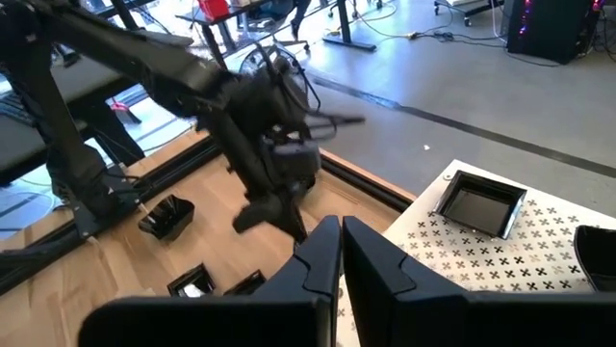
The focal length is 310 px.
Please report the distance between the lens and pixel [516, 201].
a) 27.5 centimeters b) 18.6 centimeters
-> a
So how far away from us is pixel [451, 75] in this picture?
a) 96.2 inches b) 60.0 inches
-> a
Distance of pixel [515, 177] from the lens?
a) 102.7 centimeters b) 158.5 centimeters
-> b
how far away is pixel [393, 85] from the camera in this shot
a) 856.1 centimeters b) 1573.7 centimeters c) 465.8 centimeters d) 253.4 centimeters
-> d
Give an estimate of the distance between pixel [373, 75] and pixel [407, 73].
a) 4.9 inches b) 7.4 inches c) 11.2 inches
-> c
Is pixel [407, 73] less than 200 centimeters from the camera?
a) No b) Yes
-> a
